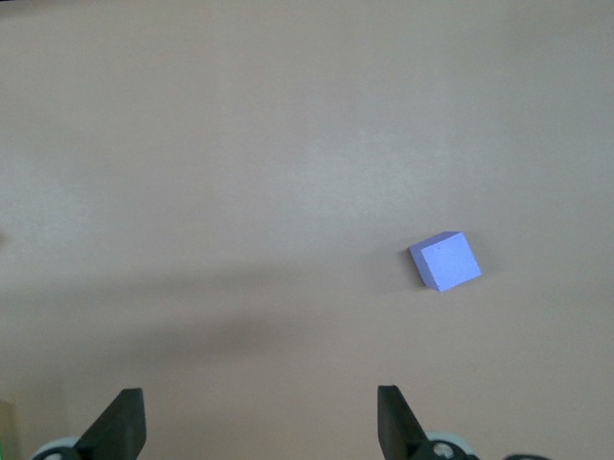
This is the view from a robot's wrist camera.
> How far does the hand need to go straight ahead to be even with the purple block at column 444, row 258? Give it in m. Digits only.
0.346
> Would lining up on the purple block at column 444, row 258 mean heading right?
Yep.
